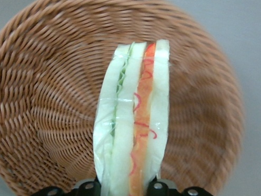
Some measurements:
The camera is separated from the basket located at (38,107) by 27.8 centimeters.
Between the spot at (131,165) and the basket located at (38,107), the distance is 19.9 centimeters.
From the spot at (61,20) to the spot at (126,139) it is 15.4 centimeters.
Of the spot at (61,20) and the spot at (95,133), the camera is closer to the spot at (95,133).
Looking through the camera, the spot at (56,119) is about 27.2 centimeters away.
